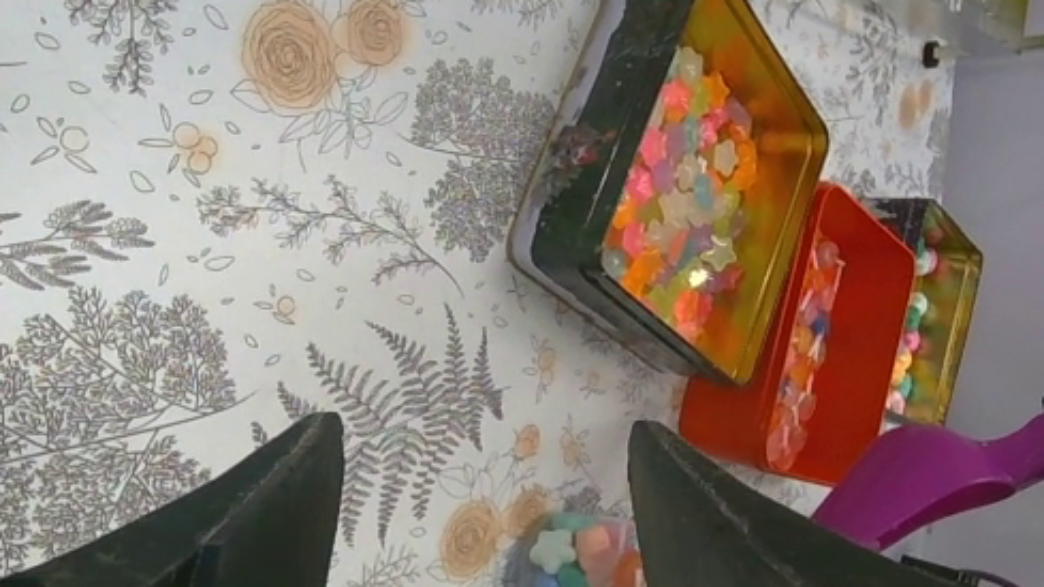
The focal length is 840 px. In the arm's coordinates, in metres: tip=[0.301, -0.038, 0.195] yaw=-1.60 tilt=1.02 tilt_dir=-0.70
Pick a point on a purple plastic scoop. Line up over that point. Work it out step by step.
Purple plastic scoop: pixel (923, 474)
Where the gripper would land: (100, 331)
Gap right in the image ≈ 0.273 m
Gap up in the image ≈ -0.071 m
Image right, in the arm's axes = (cos(yaw), sin(yaw)) = (cos(-1.60), sin(-1.60)) = (-0.029, -1.000)
Image up, in the arm's axes = (-sin(yaw), cos(yaw)) = (1.000, -0.029)
Move = gap right · image right + gap up · image up = 0.273 · (-0.029, -1.000) + (-0.071) · (1.000, -0.029) = (-0.079, -0.271) m
New position = tip + move = (0.301, -0.038) + (-0.079, -0.271) = (0.222, -0.309) m
Distance to move = √((-0.079)² + (-0.271)²) = 0.282 m
Already lined up (within 0.02 m)? 0.282 ≥ 0.02, so no
